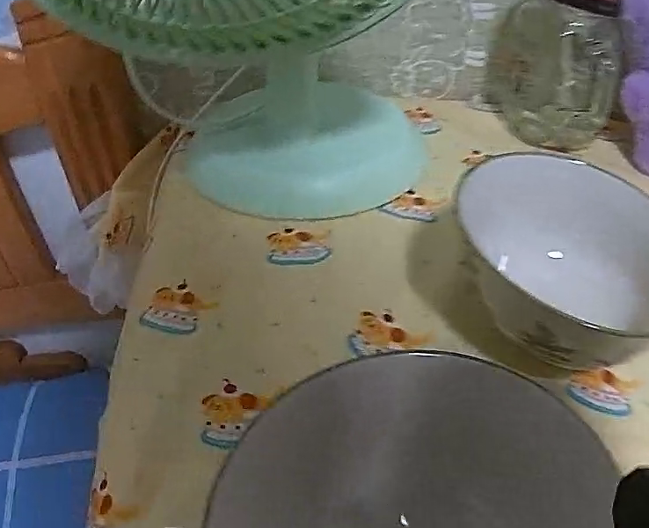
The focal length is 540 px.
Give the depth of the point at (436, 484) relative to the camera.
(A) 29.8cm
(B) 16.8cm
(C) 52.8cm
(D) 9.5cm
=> B
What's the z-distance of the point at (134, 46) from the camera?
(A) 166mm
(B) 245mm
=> B
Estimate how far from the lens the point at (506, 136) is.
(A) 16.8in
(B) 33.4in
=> A
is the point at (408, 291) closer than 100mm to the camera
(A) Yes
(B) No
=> B
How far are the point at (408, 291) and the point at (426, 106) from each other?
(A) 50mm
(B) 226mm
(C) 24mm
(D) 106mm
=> B
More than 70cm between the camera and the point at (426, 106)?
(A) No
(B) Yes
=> A
